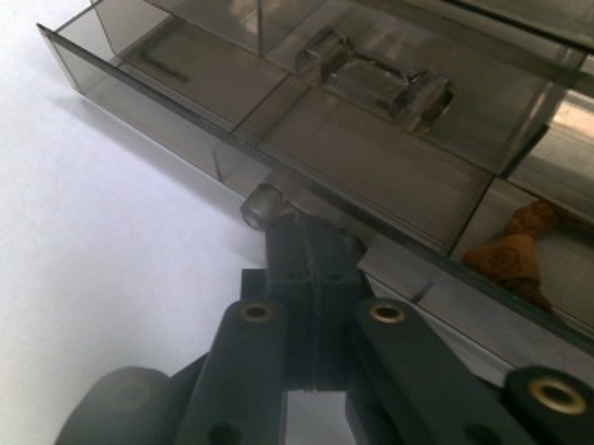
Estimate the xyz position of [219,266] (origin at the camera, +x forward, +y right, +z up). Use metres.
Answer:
(0.126, -0.024, -0.014)

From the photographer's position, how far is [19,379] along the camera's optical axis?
107mm

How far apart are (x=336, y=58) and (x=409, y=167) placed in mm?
60

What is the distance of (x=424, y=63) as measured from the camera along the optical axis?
0.09 meters

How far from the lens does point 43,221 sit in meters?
0.13

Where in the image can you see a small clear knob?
(264,201)

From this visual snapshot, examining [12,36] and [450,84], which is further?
[12,36]

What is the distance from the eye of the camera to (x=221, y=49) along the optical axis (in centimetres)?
16.8

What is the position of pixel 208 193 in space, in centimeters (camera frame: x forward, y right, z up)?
(13.8, -3.1, 1.0)

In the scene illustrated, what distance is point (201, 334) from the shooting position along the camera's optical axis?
116mm

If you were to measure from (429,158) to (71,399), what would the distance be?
13.5cm

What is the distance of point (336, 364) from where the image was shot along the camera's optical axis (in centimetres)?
7.9

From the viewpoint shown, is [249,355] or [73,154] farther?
[73,154]

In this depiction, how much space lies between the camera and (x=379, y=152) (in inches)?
5.70

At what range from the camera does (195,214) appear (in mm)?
134

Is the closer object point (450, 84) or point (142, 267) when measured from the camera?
point (450, 84)

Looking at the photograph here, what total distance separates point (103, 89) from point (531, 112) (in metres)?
0.14

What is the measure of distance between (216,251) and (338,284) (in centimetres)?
6.2
